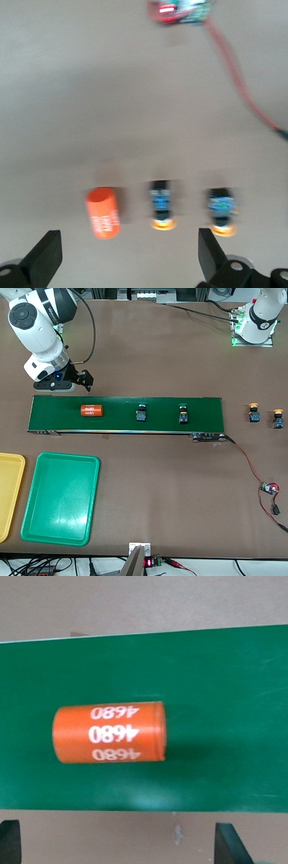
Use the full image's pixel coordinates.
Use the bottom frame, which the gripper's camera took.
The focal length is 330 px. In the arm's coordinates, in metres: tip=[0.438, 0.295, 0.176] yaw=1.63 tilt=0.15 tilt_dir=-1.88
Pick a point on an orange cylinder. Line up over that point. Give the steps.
Orange cylinder: at (110, 732)
Where the gripper would land: (147, 774)
Gap right in the image ≈ -0.019 m
Gap up in the image ≈ 0.041 m
Image right, in the arm's axes = (cos(yaw), sin(yaw)) = (cos(1.63), sin(1.63)) = (-0.059, 0.998)
Image up, in the arm's axes = (-sin(yaw), cos(yaw)) = (-0.998, -0.059)
Move = gap right * image right + gap up * image up = -0.019 * (-0.059, 0.998) + 0.041 * (-0.998, -0.059) = (-0.040, -0.021) m
New position = tip + move = (0.438, 0.295) + (-0.040, -0.021) = (0.398, 0.274) m
Distance to move = sqrt((-0.040)^2 + (-0.021)^2) = 0.045 m
Already lined up (within 0.02 m)? 0.045 >= 0.02, so no
